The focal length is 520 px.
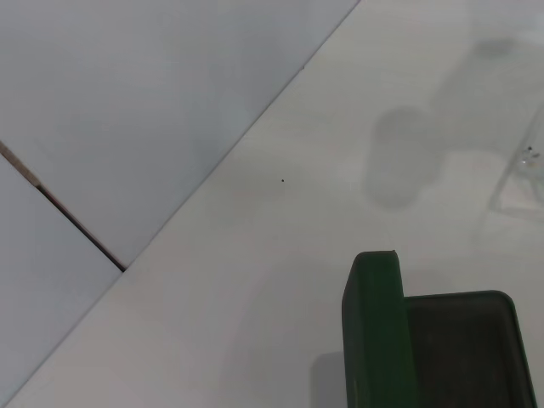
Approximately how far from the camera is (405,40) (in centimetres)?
49.3

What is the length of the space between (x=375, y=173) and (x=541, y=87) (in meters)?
0.143

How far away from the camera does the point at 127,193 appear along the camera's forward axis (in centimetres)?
40.0

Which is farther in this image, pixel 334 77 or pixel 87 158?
pixel 334 77

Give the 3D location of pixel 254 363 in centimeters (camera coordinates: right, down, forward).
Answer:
(-0.8, 10.2, 33.6)

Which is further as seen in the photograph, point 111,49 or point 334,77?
point 334,77

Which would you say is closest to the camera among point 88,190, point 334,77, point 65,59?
point 65,59

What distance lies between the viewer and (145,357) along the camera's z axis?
0.366 meters

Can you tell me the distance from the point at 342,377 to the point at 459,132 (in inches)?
8.29

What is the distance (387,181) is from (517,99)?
0.119 metres

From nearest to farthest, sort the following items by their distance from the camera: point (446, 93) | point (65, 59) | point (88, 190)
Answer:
point (65, 59) < point (88, 190) < point (446, 93)

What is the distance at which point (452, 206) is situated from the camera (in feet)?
1.187

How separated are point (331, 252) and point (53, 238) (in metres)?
0.195

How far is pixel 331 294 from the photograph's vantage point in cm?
34.9

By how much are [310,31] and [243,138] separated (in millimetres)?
129

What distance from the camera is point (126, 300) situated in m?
0.405

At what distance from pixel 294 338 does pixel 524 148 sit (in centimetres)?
21.2

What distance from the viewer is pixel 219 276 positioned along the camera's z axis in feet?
1.277

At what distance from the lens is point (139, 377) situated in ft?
1.173

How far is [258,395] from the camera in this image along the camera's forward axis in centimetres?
32.1

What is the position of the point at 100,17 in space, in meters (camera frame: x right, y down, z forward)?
(-0.106, -0.121, 0.334)

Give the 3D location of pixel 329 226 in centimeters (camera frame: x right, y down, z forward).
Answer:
(4.7, 1.5, 38.5)

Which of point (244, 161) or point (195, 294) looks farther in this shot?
point (244, 161)
